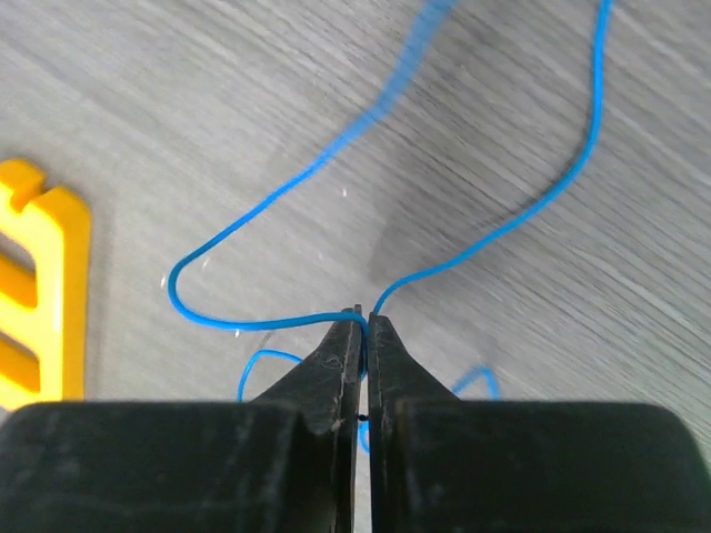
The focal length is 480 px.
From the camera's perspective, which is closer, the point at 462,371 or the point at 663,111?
the point at 663,111

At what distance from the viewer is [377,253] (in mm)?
161

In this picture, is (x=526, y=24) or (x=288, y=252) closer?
(x=526, y=24)

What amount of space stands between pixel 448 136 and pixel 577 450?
0.12 meters

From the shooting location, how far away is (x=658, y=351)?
0.509 feet

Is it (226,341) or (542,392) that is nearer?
(542,392)

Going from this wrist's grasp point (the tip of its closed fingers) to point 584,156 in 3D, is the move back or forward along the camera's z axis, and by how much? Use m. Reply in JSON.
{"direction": "back", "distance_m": 0.020}

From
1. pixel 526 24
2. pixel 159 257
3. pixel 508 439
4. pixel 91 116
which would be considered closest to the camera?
pixel 508 439

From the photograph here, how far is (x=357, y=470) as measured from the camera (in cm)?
11.7

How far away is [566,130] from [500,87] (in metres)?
0.02

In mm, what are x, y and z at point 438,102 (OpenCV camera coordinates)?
(23, -45, 132)

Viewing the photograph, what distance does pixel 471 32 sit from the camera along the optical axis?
0.12 meters

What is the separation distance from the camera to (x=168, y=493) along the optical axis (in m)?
0.03

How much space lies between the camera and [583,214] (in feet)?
0.45

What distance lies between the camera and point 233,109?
0.15m

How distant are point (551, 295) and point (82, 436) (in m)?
0.15

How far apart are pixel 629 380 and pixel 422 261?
85mm

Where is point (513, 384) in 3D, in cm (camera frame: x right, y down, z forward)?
(5.9, 4.4, 17.6)

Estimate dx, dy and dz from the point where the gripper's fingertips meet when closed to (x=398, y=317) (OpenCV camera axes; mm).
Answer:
(13, 1, 23)

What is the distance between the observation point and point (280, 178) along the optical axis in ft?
0.51

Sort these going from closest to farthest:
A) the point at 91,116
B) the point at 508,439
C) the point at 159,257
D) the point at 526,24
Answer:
the point at 508,439 → the point at 526,24 → the point at 91,116 → the point at 159,257

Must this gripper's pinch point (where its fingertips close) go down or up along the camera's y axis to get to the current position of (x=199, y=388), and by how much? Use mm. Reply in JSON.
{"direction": "down", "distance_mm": 37}

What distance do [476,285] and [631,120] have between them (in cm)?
6.6

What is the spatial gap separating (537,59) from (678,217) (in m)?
0.06

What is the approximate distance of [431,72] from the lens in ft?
0.42

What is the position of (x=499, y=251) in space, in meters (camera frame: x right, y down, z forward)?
(0.046, -0.005, 0.150)

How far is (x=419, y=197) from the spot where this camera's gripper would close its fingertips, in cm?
4.2
